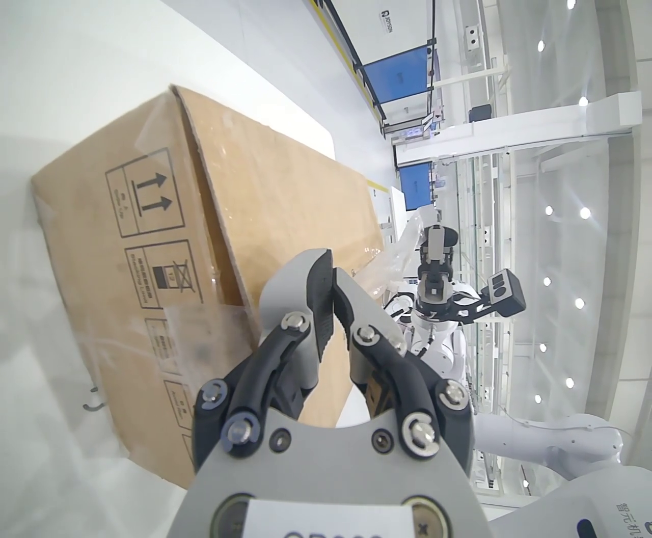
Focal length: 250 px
Of the surface at (79, 436) and the surface at (132, 369), the lower depth value goes to the surface at (132, 369).
Of the surface at (265, 213) and the surface at (554, 244), the lower depth value goes to the surface at (265, 213).
Of the surface at (99, 480) and the surface at (584, 262), the lower depth value goes to the surface at (99, 480).
Along the camera's viewing axis, the surface at (575, 370) is 4.29 m out.
The surface at (584, 262) and the surface at (554, 244) sit about 0.72 m from each other.
Taking depth into account, the surface at (265, 213) and the surface at (575, 370) are 6.56 m apart.
